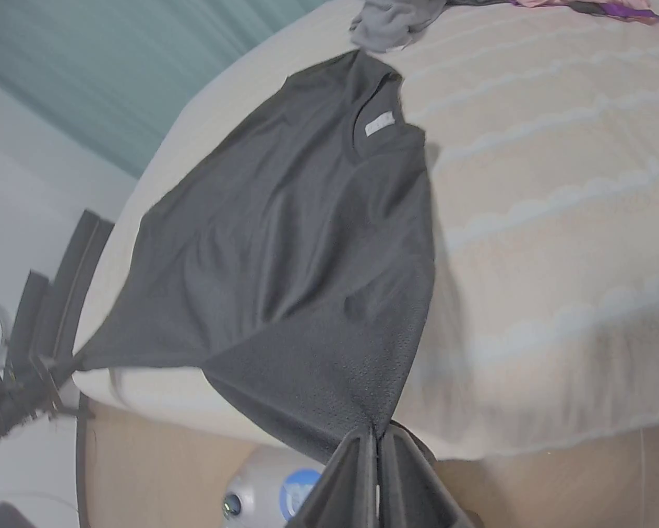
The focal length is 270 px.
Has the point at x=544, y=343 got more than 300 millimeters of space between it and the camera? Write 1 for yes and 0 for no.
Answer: 0
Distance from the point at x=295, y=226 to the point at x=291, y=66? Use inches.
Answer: Approximately 19.8 inches.
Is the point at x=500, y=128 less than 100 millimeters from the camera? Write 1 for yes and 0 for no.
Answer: 0
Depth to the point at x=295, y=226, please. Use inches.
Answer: Its depth is about 10.2 inches.
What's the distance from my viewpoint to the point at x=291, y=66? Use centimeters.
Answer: 54.5 centimeters, roughly.
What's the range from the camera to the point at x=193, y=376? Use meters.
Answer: 0.258 meters from the camera.
